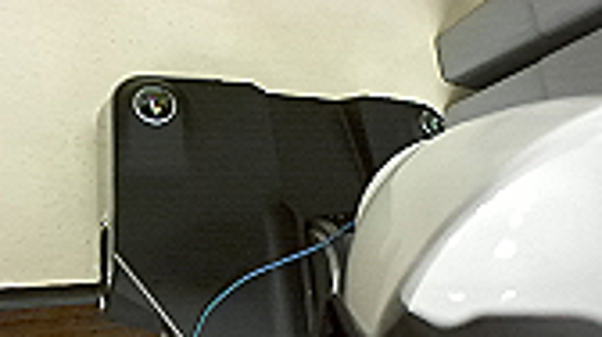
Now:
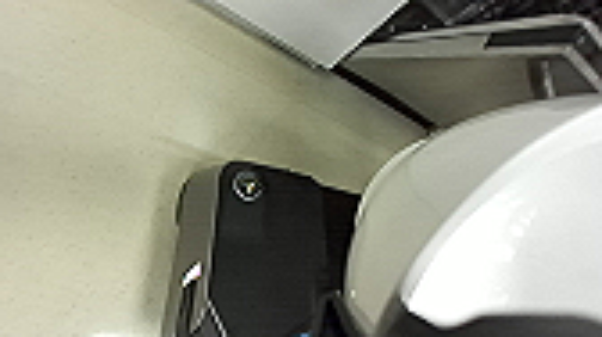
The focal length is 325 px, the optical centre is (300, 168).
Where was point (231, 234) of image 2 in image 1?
[139, 169]
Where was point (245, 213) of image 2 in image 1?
[156, 139]
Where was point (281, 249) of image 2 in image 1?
[213, 177]
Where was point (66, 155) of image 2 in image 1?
out of view
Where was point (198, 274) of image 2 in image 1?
[106, 222]
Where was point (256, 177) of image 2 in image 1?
[166, 92]
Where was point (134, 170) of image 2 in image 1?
[51, 114]
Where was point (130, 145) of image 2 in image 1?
[39, 85]
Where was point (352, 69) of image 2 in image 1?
out of view
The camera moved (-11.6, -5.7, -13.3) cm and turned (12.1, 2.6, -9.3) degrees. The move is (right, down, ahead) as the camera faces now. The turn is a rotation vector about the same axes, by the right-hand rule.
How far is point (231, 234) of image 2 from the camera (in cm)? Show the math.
Same point in image 1: (139, 169)
Lens distortion: small
Corrected for the turn = (139, 169) rotated by (-12.1, -2.6, 9.3) degrees = (114, 211)
Parallax in x = 114 - 231 = -117 px
Pixels from centre = 114 - 300 = -186 px
Depth = (focal length · move right - pixels from centre · move ahead) / parallax = (325 · (-11.6) - (-186) · (-13.3)) / (-117) = (-3770 - 2473.8) / (-117) = -6243.8 / (-117) = 53.4 cm
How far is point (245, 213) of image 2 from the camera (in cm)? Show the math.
Same point in image 1: (156, 139)
Lens distortion: small
Corrected for the turn = (156, 139) rotated by (-12.1, -2.6, 9.3) degrees = (140, 183)
Parallax in x = 140 - 245 = -105 px
Pixels from centre = 140 - 300 = -160 px
Depth = (focal length · move right - pixels from centre · move ahead) / parallax = (325 · (-11.6) - (-160) · (-13.3)) / (-105) = (-3770 - 2128) / (-105) = -5898 / (-105) = 56.2 cm
